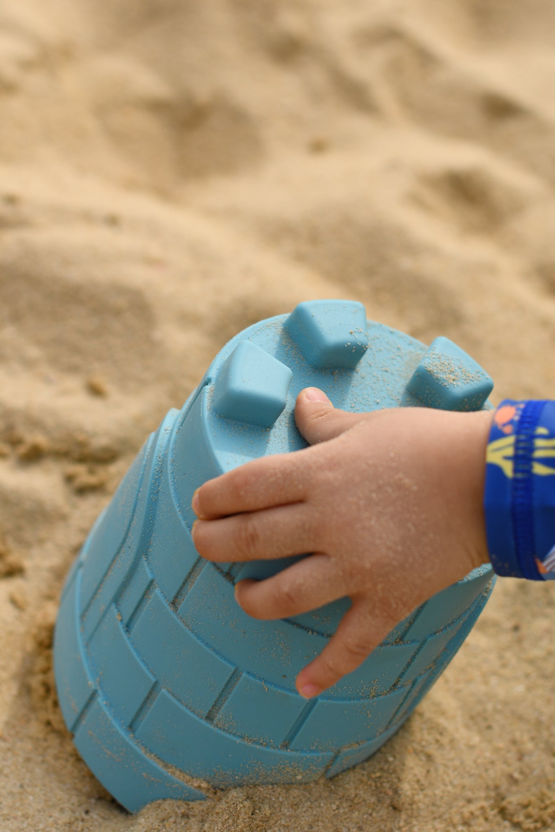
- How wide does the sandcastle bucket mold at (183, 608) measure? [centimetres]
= 12
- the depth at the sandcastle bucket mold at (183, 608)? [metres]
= 0.29
